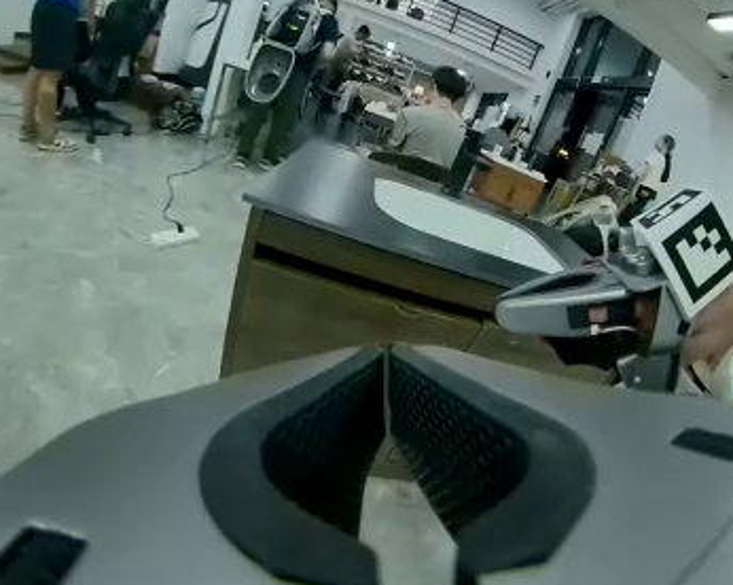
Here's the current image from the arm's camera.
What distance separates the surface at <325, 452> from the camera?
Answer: 0.09 metres
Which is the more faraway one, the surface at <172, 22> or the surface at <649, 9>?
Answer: the surface at <172, 22>
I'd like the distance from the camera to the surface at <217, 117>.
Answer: 2.56 metres
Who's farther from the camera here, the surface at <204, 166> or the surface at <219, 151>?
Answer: the surface at <219, 151>
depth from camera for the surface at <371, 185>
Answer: 0.62 metres
